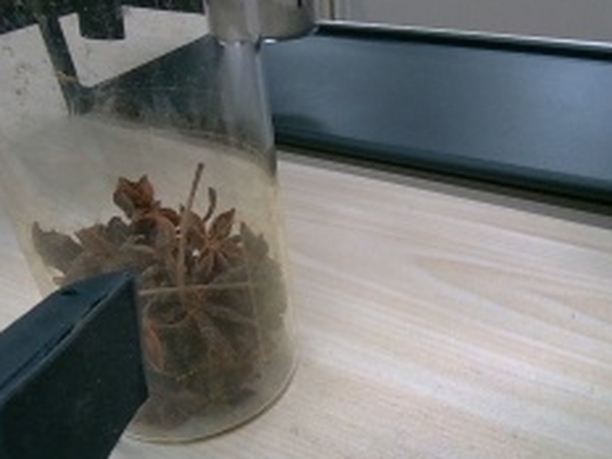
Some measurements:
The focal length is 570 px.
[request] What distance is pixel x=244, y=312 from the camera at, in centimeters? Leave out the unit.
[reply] 14.4
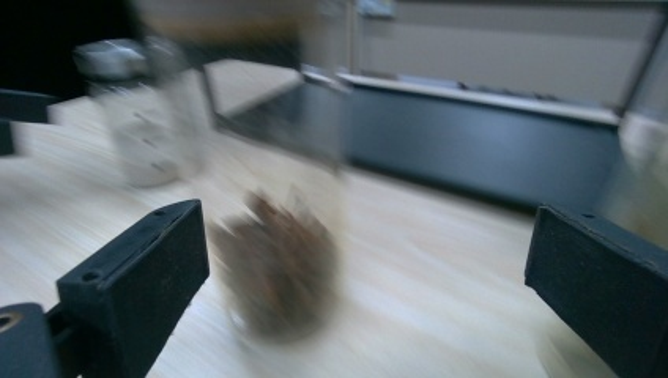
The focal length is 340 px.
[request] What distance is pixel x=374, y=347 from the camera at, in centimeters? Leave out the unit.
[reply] 16.2
